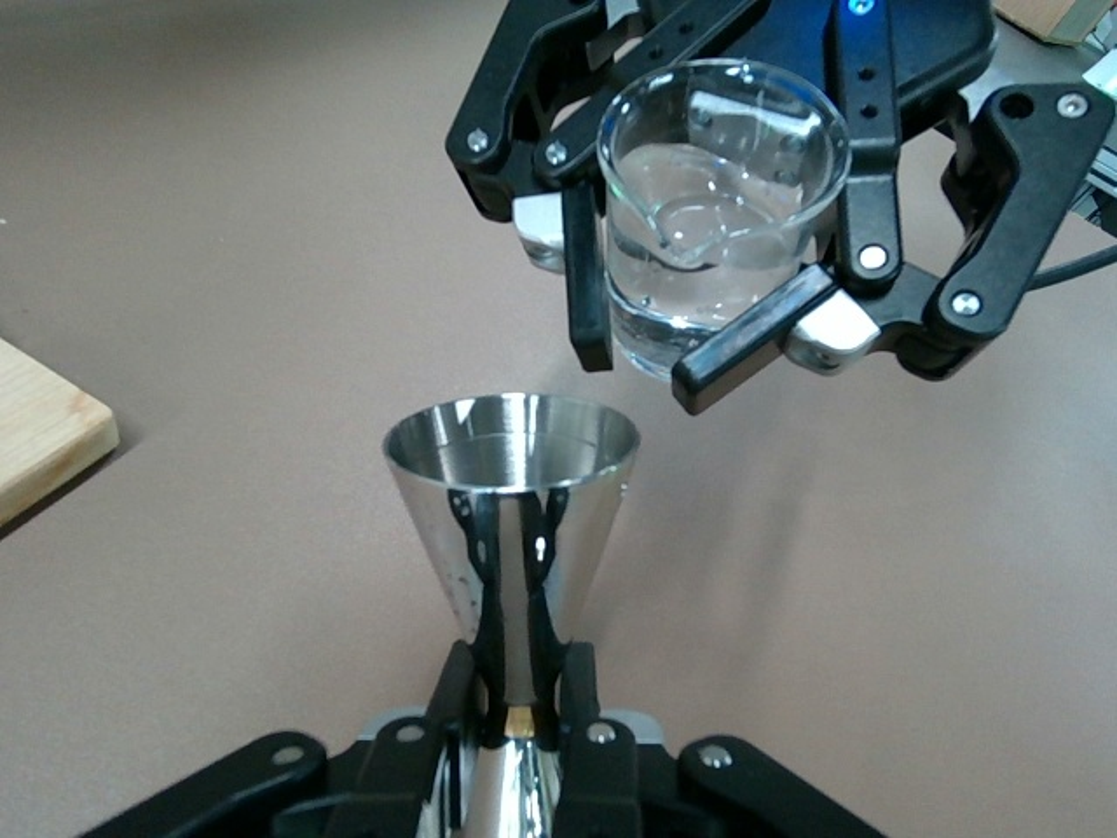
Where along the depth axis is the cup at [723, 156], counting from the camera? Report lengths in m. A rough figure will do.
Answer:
The camera is 0.16 metres from the cup at [723, 156].
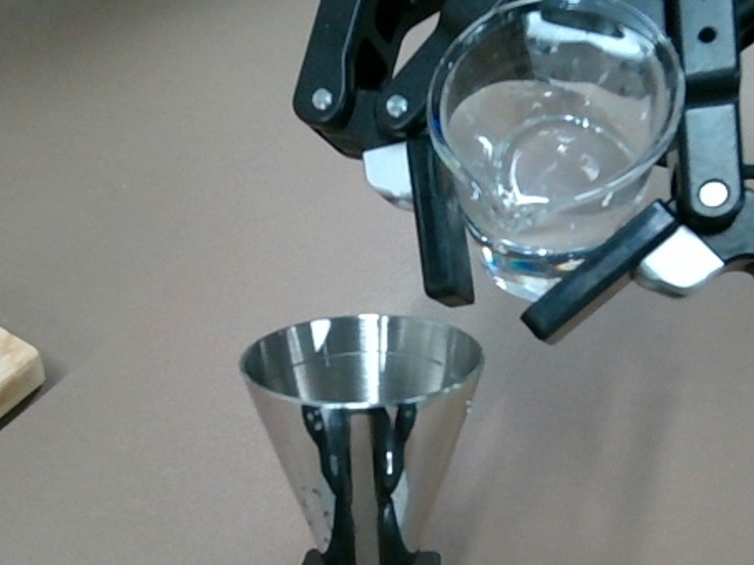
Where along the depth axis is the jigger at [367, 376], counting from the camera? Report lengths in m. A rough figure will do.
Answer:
The camera is 0.14 metres from the jigger at [367, 376].
